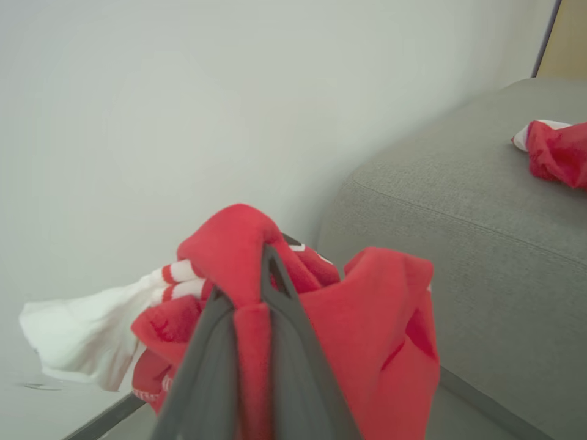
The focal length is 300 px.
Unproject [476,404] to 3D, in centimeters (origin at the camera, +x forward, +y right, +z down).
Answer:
(47.4, 27.8, 28.1)

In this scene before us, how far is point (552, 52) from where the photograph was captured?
111.3 cm

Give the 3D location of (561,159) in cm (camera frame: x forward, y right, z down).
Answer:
(35.1, 29.8, -6.8)

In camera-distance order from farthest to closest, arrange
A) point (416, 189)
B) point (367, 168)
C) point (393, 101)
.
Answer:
1. point (393, 101)
2. point (367, 168)
3. point (416, 189)

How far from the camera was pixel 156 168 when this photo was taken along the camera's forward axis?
34.5 cm

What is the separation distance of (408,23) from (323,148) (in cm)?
30.3

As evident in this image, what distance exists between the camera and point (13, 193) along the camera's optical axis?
0.247 meters

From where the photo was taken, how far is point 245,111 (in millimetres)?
404

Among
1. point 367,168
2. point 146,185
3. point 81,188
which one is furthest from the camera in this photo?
point 367,168

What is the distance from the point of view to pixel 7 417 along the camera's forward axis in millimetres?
320

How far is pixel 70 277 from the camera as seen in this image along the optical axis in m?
0.318

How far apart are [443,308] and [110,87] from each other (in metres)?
0.468

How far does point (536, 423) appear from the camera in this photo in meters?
0.375

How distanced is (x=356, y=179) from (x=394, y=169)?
0.057 meters

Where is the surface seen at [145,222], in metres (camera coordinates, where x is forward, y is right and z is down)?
(0.361, -0.189, 0.004)

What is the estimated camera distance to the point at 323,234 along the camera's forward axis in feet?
1.782

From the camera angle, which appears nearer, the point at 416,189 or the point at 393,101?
the point at 416,189

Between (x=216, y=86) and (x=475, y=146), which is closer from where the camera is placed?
(x=216, y=86)

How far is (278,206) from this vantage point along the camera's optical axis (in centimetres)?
53.5

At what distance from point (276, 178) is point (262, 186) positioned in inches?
1.15

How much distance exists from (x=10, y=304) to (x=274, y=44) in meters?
0.449

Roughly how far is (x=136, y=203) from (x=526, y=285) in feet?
1.466

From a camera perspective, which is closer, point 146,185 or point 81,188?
point 81,188
